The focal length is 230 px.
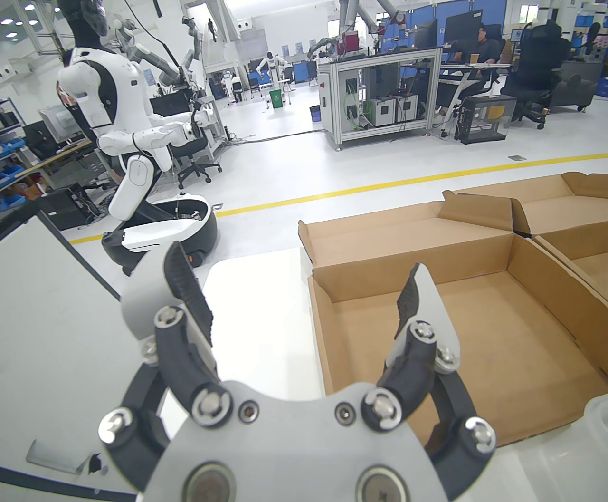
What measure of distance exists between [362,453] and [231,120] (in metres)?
5.792

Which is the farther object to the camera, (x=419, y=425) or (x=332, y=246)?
(x=332, y=246)

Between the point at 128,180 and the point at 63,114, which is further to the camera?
the point at 63,114

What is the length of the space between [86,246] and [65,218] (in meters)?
0.775

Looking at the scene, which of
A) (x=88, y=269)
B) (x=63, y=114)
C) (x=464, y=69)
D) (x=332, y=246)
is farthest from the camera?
(x=63, y=114)

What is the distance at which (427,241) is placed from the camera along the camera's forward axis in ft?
1.185

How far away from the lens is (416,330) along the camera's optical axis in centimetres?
7.9

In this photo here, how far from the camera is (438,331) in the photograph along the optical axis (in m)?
0.083

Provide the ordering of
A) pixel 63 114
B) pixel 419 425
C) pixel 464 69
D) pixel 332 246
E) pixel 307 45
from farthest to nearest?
pixel 307 45 > pixel 63 114 > pixel 464 69 > pixel 332 246 > pixel 419 425

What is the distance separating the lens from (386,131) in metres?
2.712

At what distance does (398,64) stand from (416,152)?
4.289 feet

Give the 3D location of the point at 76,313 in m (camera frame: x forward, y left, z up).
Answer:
(0.423, 0.431, -0.118)

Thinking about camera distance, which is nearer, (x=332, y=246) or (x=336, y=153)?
(x=332, y=246)

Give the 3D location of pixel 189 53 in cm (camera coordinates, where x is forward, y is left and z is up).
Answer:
(328.5, 162.4, 306.3)

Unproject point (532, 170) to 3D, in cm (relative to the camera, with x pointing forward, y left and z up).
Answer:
(183.8, -206.9, 73.2)

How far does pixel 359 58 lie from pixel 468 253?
2.853 meters

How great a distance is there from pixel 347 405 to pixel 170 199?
77.17 inches

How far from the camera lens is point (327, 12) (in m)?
4.412

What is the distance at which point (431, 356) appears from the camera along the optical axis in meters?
0.071

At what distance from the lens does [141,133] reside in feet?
3.406

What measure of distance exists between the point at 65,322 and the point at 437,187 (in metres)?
2.274

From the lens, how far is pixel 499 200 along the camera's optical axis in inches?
13.81

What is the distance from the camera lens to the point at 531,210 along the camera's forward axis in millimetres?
429
